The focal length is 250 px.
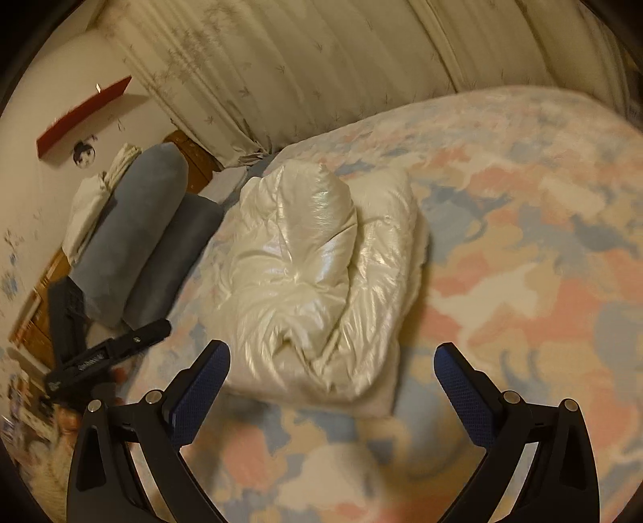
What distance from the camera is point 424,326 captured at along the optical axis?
22.95 inches

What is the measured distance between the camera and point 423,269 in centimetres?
69.4

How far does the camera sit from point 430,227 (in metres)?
0.79
